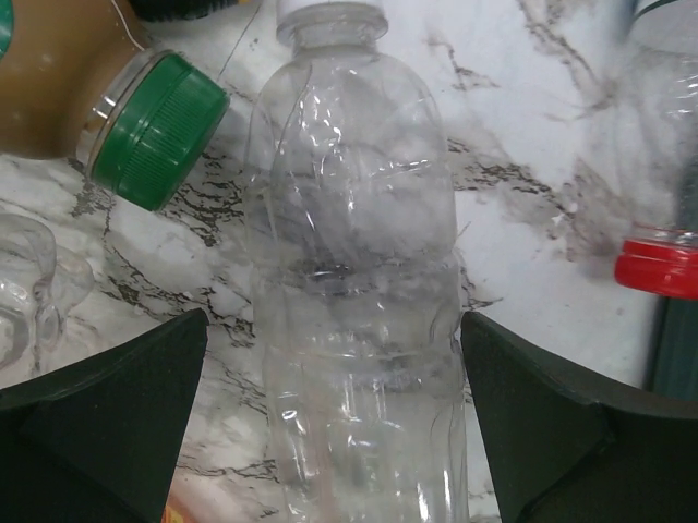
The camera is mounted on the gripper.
- end effector tip to the red cap at (662, 269) distance (millimetres): 127
